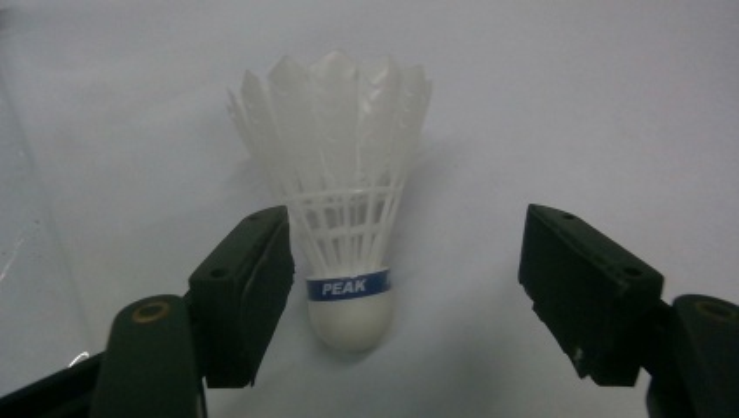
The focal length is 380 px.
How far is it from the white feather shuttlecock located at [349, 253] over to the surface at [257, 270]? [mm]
38 mm
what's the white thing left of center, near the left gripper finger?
it's a badminton shuttlecock.
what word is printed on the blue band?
it says "PEAK" in white letters.
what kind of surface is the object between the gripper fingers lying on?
on a plain whitish surface
